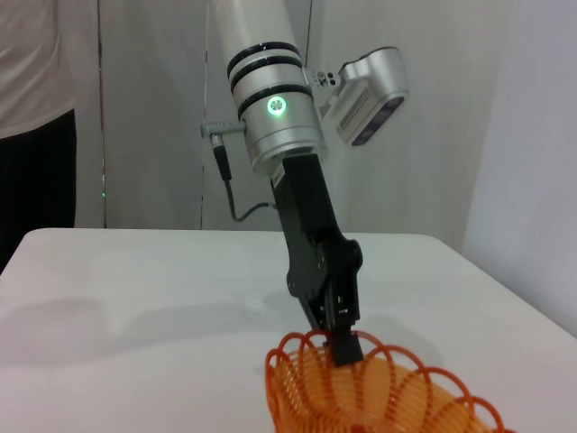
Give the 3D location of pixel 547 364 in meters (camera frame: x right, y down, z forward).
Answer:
(0.248, 0.144, 0.541)

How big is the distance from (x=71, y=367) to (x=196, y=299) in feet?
0.523

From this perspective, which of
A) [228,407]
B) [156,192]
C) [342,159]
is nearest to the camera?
[228,407]

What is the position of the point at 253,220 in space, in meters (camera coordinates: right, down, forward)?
(-0.146, 0.009, 1.946)

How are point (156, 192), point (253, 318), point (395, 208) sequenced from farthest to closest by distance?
point (156, 192)
point (395, 208)
point (253, 318)

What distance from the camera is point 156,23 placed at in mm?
1696

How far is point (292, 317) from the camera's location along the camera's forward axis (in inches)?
22.21

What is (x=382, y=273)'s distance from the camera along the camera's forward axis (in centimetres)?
70.8

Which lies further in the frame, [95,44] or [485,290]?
[95,44]

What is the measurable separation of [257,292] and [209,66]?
133.7 cm

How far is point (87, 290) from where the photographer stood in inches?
22.29

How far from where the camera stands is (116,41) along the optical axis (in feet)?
5.494

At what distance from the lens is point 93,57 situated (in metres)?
1.669

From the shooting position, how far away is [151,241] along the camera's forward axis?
715 mm

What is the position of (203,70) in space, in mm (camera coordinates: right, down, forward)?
(-296, -477, 1777)

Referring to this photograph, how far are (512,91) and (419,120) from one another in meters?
0.298

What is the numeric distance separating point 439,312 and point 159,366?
1.057ft

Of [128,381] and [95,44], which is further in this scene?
[95,44]

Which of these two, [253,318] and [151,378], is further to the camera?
[253,318]

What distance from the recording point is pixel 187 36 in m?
1.737

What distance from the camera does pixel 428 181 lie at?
1015 mm

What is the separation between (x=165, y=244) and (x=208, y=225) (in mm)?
1229

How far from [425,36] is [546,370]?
713mm
